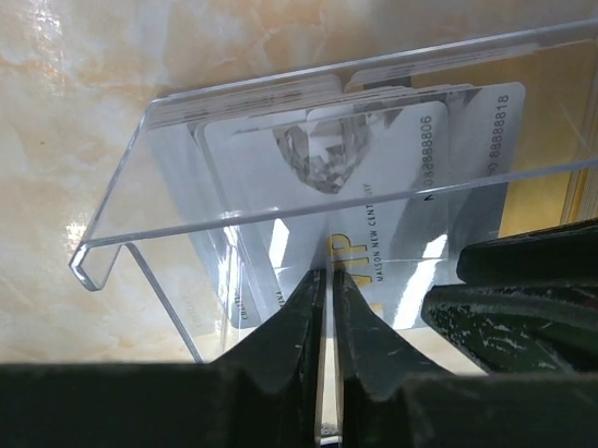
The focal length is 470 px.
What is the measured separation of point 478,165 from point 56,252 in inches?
5.72

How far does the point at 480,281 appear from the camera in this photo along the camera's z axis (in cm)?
14.0

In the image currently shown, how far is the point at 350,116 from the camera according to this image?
11.2cm

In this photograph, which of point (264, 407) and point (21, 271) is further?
point (21, 271)

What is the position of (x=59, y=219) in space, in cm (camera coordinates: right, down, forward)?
(-8.0, -0.2, 16.3)

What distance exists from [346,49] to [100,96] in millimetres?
70

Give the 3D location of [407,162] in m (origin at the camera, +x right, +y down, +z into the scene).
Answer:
(0.028, -0.016, 0.119)

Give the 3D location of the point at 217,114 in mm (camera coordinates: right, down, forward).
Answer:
(-20, -28, 121)

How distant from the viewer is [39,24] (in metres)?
0.122

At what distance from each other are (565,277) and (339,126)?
0.070 meters

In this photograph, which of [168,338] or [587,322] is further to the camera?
[168,338]

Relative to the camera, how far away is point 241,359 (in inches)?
3.17

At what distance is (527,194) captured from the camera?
155 mm

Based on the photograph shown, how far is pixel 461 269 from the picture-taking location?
144mm

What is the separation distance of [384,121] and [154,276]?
0.366 ft

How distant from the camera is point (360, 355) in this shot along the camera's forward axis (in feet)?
0.268

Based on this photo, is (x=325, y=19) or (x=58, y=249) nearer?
(x=325, y=19)

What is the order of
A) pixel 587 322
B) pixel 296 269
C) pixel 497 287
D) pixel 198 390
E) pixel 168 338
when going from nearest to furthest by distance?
1. pixel 198 390
2. pixel 587 322
3. pixel 497 287
4. pixel 296 269
5. pixel 168 338

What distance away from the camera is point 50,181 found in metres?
0.153

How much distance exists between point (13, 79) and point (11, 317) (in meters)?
0.106

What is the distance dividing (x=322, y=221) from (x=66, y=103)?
80 millimetres

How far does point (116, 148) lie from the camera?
146 millimetres

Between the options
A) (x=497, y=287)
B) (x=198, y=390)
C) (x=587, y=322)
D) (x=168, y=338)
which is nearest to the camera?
(x=198, y=390)
